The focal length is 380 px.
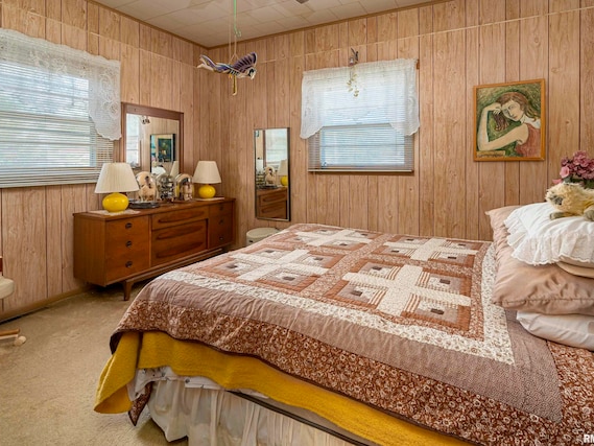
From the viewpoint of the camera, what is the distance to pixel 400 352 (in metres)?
1.22

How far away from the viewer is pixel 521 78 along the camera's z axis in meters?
3.26

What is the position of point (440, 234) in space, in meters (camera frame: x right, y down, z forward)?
(1.38, 0.11, 3.69)

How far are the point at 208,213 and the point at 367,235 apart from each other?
2.06 meters

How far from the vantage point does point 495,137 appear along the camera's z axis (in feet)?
11.0

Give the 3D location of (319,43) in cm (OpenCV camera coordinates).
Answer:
(24, -194, 407)

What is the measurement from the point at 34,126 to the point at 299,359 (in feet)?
10.1

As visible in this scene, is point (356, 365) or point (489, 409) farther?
point (356, 365)

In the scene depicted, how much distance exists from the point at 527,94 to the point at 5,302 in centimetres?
465

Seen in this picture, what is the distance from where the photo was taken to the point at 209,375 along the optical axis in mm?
1551

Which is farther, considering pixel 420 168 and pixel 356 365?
pixel 420 168

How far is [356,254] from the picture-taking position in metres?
2.36

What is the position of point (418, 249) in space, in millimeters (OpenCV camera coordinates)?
(794, 171, 2508)

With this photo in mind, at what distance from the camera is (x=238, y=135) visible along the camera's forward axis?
4.66 metres

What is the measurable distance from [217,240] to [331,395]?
3.39 metres

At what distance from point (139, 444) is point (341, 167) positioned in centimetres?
309

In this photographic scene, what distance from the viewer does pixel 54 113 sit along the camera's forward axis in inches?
127

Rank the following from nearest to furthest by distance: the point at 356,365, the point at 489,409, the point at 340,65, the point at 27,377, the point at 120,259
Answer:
the point at 489,409 < the point at 356,365 < the point at 27,377 < the point at 120,259 < the point at 340,65

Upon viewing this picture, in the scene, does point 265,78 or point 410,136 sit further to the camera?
point 265,78

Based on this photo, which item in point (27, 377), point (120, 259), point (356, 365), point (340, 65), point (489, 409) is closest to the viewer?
point (489, 409)

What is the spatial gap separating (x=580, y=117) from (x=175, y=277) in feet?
11.0

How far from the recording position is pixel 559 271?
129 cm

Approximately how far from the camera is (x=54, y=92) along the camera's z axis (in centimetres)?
320
